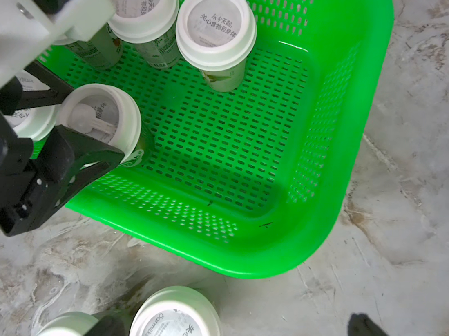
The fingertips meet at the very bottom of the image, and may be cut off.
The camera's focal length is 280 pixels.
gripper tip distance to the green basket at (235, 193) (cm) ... 19.8
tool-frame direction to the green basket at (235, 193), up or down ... down
